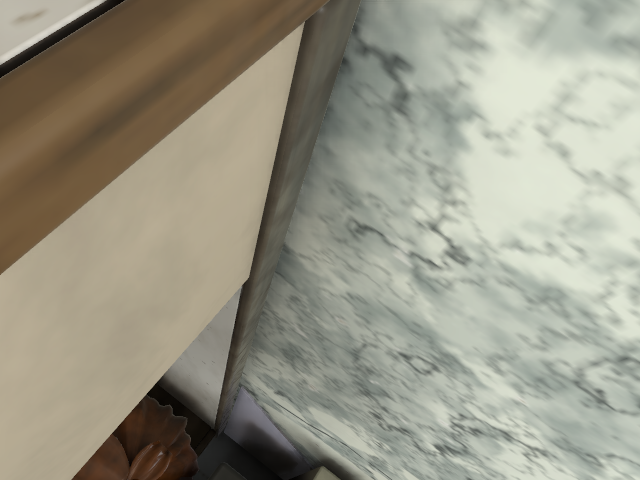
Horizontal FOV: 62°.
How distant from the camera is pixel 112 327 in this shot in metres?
0.152

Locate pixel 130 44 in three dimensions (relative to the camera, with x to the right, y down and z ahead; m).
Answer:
(-0.029, -0.029, 0.080)

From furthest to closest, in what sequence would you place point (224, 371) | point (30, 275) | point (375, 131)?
point (224, 371) → point (375, 131) → point (30, 275)

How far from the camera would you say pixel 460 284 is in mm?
220

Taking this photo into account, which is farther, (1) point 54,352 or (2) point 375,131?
(2) point 375,131

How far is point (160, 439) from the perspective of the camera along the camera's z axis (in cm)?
65.8

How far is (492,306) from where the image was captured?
218mm

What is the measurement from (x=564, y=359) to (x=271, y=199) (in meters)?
0.135

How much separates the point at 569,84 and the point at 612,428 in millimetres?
167

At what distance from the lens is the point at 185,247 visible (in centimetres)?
16.3

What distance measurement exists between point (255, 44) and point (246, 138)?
45 millimetres

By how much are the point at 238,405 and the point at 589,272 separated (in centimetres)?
54.8

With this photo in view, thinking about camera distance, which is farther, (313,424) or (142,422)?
(142,422)

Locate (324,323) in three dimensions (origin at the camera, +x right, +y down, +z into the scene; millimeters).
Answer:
(3, 52, 332)

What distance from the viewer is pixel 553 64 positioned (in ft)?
0.435

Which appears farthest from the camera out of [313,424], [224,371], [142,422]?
[142,422]

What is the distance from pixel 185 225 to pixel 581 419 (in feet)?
0.649

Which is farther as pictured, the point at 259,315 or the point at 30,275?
the point at 259,315

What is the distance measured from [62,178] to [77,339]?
7.0 centimetres

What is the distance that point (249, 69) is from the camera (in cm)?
12.4

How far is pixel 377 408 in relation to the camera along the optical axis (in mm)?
384

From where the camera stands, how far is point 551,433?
26.3 centimetres

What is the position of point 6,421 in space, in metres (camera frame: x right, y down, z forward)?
(-0.076, 0.044, 0.129)
